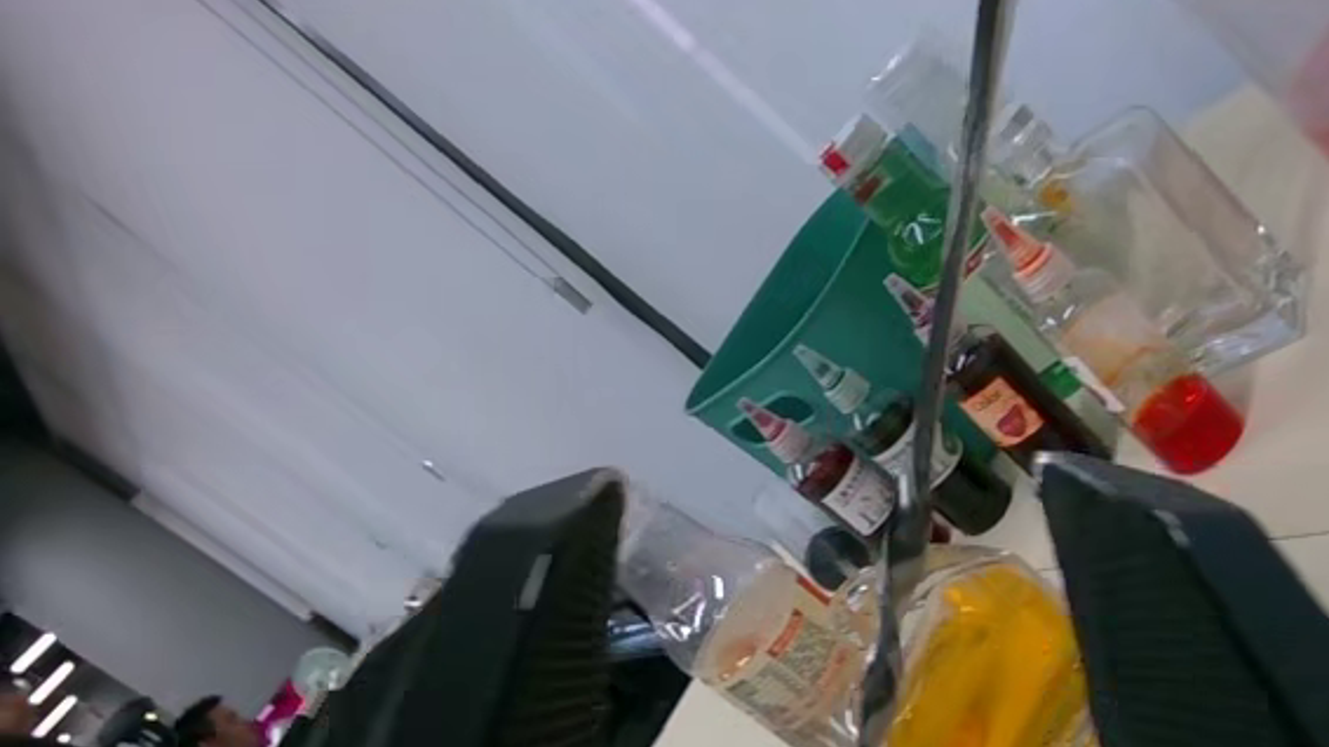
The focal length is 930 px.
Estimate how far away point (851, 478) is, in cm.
52.8
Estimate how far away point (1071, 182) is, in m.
0.408
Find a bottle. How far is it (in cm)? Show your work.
Pixel: (1177, 414)
Opposite edges: (994, 219), (1219, 459)
Apparent size = sqrt((1219 - 994)**2 + (459 - 219)**2) = 329 px
True size ~ 14.6 cm
Distance from the camera = focal length * true size / apparent size = 930 * 14.6 / 329 = 41.3 cm
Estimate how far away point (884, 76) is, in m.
0.533
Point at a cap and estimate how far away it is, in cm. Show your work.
Pixel: (860, 144)
Opposite edges: (829, 173), (879, 123)
Apparent size = sqrt((879 - 829)**2 + (173 - 123)**2) = 71 px
True size ~ 4.0 cm
Distance from the camera = focal length * true size / apparent size = 930 * 4.0 / 71 = 52.4 cm
